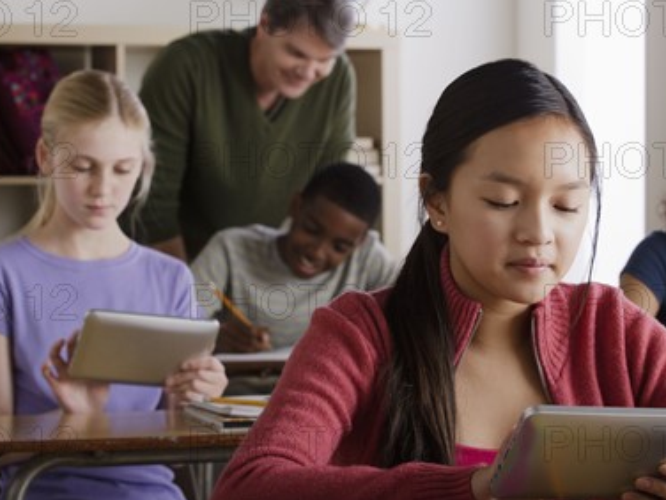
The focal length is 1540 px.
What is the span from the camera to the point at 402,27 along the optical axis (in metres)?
5.26

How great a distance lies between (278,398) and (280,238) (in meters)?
2.76

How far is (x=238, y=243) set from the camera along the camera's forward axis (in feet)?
14.0

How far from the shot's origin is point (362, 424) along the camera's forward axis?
4.99ft

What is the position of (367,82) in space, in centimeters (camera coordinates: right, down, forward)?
(11, -54, 494)

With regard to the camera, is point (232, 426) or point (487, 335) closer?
point (487, 335)

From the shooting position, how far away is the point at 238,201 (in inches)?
179

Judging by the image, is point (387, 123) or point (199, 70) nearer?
point (199, 70)

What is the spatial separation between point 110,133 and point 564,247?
1416mm

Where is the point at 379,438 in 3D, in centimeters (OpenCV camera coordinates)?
(5, 18, 151)

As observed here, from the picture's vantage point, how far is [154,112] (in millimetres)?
4127

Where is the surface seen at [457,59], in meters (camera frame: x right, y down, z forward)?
(0.43, -0.66, 5.33)

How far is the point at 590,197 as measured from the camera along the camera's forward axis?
1.51 metres

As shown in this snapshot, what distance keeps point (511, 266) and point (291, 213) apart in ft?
10.0

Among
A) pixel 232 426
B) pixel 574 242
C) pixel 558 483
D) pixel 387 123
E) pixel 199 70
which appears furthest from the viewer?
pixel 387 123

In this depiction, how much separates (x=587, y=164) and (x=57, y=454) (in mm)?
1085

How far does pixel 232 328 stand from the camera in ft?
12.7

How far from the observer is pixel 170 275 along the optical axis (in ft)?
9.15

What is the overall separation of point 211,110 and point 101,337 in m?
1.81

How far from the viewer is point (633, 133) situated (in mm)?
4632

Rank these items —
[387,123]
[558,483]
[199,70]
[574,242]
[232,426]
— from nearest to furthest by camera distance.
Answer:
[558,483]
[574,242]
[232,426]
[199,70]
[387,123]

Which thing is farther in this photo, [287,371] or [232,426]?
[232,426]

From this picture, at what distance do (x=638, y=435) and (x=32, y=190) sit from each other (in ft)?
12.5
